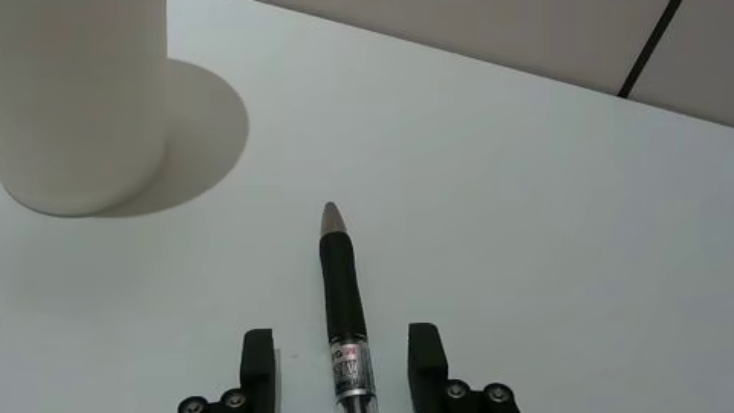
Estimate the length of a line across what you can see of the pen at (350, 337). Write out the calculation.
True span ≈ 1.2 cm
Endpoints: (328, 340), (366, 335)
Span in the image = √((366 - 328)² + (340 - 335)²) = 38 px
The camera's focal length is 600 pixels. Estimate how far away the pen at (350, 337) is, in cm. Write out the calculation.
Depth = focal length · true span / span in the image = 600 · 1.2 / 38 = 18.9 cm
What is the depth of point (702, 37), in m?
0.256
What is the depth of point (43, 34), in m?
0.153
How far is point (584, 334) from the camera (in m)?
0.208
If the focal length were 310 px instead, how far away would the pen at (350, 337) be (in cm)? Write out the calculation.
Depth = focal length · true span / span in the image = 310 · 1.2 / 38 = 9.8 cm
